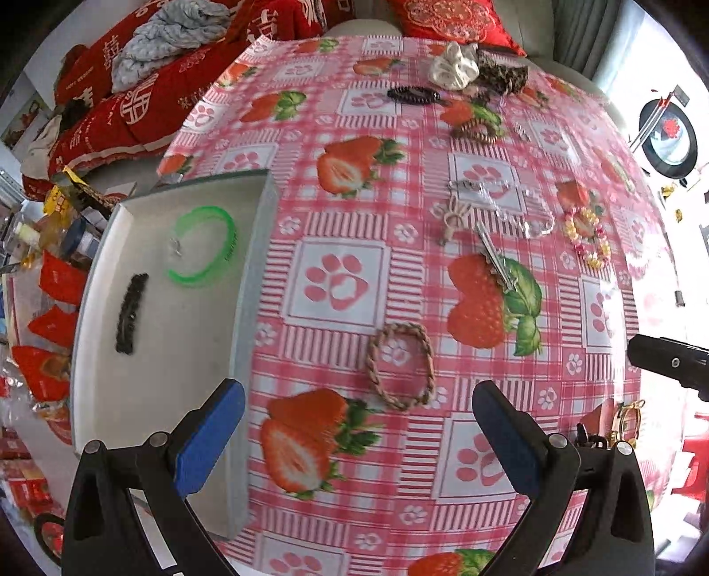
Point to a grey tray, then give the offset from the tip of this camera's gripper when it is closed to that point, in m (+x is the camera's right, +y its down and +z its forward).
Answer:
[259,275], offset (-0.073, -0.055, 0.066)

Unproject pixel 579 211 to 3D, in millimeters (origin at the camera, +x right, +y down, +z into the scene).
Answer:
(242, -100, 212)

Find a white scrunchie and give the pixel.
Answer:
(454, 67)

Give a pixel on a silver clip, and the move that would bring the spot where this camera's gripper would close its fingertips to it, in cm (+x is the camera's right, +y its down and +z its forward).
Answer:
[494,257], offset (10.8, -7.0, 6.3)

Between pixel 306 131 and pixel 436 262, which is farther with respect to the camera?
pixel 306 131

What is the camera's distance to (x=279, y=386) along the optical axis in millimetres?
183

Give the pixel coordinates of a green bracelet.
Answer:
(205, 246)

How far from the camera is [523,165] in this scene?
23.3 centimetres

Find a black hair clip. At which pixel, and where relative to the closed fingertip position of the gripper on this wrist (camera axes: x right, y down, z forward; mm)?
[131, 313], offset (-212, -25, 61)

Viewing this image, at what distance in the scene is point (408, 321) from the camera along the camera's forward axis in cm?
19.2

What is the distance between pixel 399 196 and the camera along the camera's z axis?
0.222 metres

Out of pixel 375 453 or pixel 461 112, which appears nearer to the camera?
pixel 375 453

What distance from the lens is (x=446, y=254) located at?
20.5cm

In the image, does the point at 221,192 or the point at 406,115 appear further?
the point at 406,115

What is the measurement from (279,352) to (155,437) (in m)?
0.129

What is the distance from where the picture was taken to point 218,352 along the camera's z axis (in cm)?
18.6

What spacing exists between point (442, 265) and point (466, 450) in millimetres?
140

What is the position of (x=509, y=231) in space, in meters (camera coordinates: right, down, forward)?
(0.134, -0.063, 0.209)

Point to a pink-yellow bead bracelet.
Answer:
(585, 237)

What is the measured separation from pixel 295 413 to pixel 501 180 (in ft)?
0.904

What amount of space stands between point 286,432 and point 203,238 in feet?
0.586

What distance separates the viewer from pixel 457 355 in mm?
182

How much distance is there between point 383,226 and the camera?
0.213m
